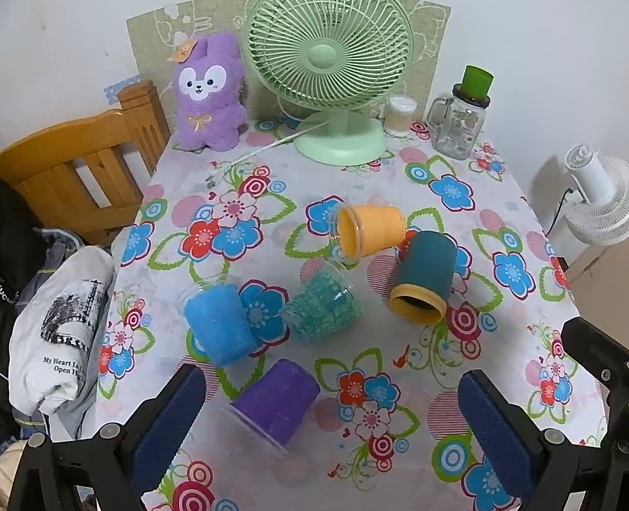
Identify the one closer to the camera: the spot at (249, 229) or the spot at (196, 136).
The spot at (249, 229).
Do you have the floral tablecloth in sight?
Yes.
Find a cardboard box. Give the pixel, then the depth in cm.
Not in view.
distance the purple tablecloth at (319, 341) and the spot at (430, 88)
Purple tablecloth not found.
